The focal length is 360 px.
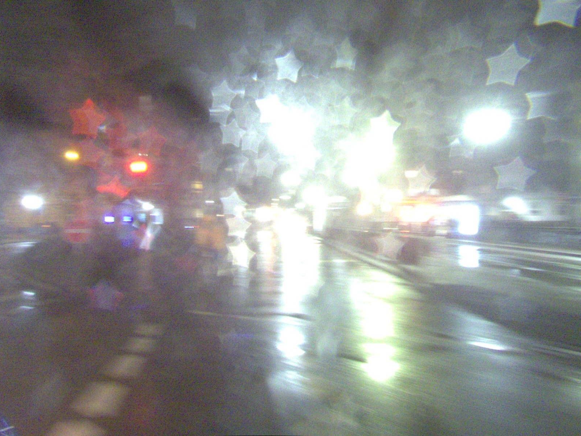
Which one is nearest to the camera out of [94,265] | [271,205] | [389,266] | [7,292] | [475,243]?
[7,292]

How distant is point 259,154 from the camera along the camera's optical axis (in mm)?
38045

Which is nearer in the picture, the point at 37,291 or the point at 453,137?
the point at 37,291

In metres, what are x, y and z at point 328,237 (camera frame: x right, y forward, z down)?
(2.41, 23.35, 1.22)

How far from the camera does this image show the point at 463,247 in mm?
21234

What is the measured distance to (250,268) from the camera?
39.0ft

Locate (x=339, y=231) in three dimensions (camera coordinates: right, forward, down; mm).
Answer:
(2609, 19727, 696)

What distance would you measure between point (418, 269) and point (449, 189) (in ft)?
174

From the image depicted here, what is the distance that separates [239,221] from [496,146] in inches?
1616

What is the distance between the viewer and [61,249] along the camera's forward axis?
9112mm

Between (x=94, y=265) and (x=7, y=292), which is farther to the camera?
(x=94, y=265)

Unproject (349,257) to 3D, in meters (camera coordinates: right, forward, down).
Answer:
(2.33, 14.55, 1.52)

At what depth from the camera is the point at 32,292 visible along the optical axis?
8.25 meters

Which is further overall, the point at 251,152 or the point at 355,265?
the point at 251,152

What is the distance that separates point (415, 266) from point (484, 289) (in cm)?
203

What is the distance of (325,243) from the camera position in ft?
73.6

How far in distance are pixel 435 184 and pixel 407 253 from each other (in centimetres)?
5302

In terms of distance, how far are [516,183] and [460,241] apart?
3505 centimetres

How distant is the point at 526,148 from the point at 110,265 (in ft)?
189

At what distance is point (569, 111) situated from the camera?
219 inches

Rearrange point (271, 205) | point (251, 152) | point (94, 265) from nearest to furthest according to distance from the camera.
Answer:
point (94, 265) → point (251, 152) → point (271, 205)

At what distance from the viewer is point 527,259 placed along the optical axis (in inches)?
536

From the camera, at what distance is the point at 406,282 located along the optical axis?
8.73 meters
